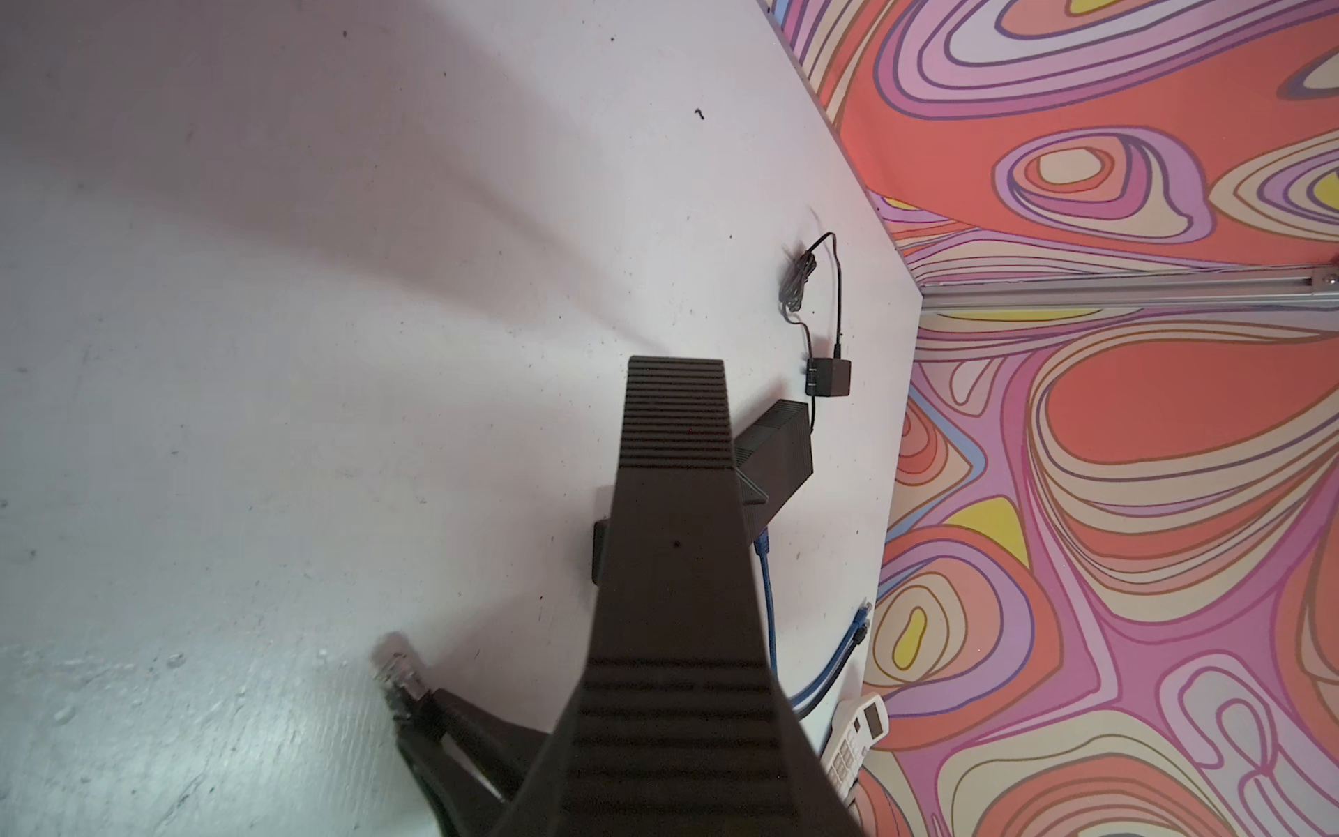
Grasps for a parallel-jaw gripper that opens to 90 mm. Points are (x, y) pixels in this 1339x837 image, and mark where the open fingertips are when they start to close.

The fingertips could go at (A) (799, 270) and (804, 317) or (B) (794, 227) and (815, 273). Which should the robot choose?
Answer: B

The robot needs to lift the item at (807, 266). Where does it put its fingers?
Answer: [[785, 247], [810, 291]]

